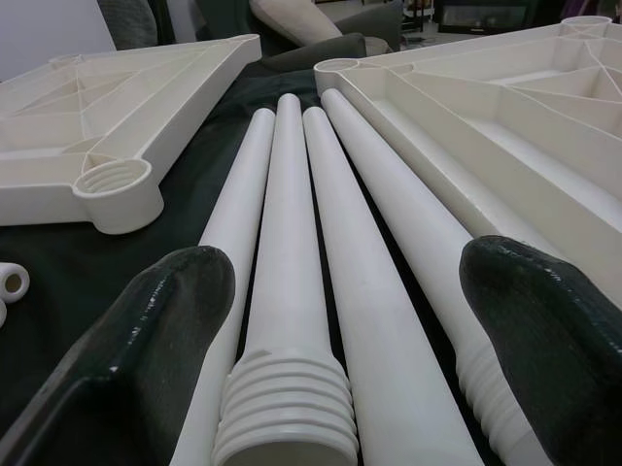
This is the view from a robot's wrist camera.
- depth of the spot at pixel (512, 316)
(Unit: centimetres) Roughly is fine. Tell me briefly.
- Depth: 8 centimetres.
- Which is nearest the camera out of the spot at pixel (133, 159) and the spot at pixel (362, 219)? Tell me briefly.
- The spot at pixel (362, 219).
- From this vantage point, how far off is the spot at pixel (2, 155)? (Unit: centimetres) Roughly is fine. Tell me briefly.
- Depth: 37 centimetres.
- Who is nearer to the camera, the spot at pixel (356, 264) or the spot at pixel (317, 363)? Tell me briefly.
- The spot at pixel (317, 363), by the look of it.
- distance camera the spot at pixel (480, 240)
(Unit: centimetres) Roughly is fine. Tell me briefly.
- Depth: 9 centimetres.
